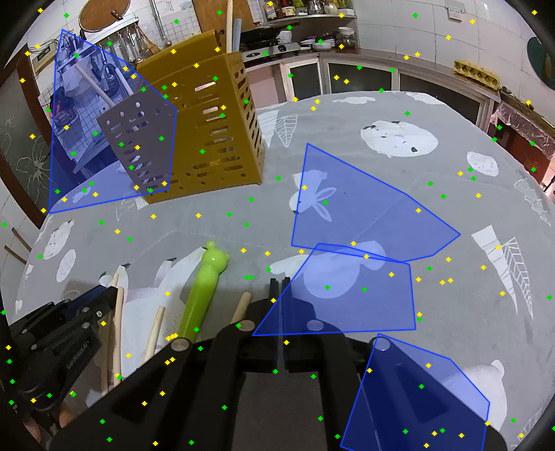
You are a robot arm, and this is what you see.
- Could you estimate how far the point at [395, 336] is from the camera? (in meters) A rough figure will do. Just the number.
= 0.10
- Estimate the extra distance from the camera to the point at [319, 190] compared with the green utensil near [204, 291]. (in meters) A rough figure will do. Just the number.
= 0.05
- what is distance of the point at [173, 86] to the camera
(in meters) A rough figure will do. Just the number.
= 0.13
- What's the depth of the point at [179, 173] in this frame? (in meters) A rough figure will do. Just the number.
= 0.20
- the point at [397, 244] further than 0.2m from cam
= no
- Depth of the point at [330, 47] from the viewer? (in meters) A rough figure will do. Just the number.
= 1.07
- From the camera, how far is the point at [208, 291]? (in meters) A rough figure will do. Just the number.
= 0.13
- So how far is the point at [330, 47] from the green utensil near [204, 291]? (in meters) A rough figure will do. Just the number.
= 1.66
